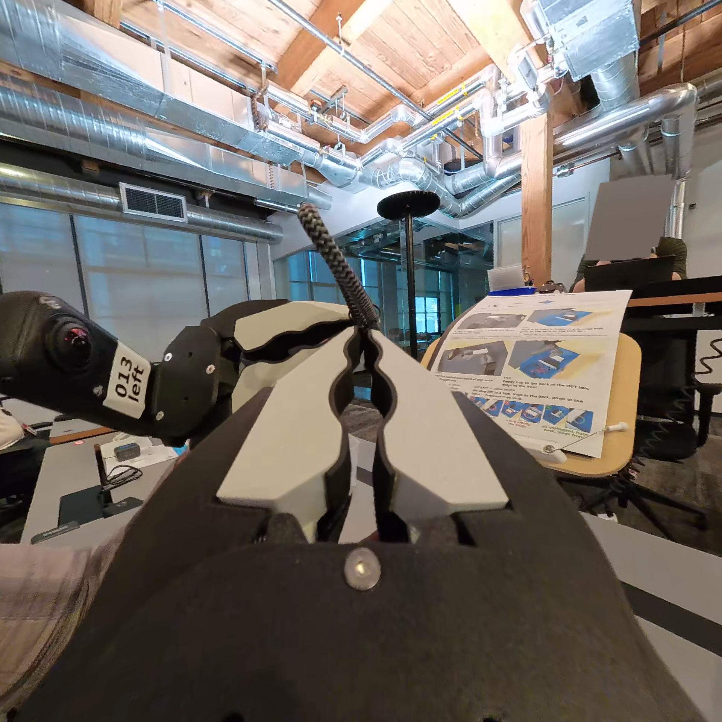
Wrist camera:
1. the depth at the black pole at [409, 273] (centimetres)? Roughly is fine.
about 199 cm
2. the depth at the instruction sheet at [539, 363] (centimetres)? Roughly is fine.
about 49 cm
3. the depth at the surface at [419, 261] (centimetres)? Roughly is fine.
about 490 cm
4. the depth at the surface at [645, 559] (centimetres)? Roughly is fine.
about 43 cm
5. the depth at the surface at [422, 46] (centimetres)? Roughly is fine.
about 256 cm
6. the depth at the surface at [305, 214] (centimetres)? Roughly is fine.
about 11 cm
